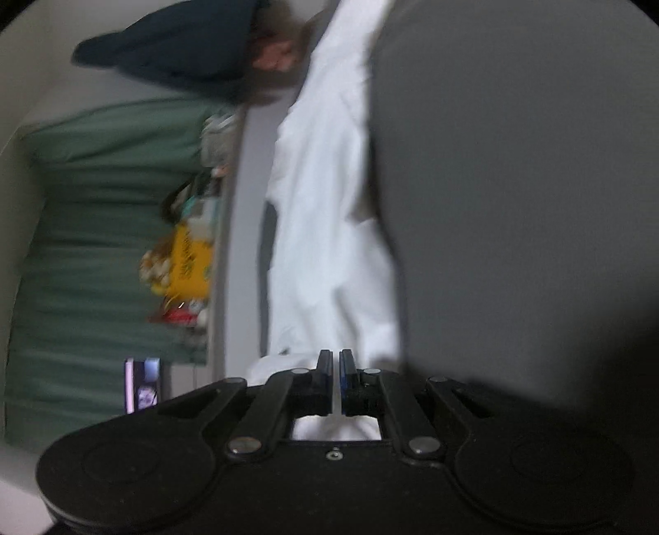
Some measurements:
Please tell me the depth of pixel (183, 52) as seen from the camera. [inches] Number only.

35.8

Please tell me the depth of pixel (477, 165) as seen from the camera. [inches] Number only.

4.2

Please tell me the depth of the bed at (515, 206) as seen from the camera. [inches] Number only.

3.6

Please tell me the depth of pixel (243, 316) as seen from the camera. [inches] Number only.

36.2

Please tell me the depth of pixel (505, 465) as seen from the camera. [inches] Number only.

1.8

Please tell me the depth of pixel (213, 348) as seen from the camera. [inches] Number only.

33.1

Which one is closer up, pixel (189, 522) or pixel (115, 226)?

pixel (189, 522)

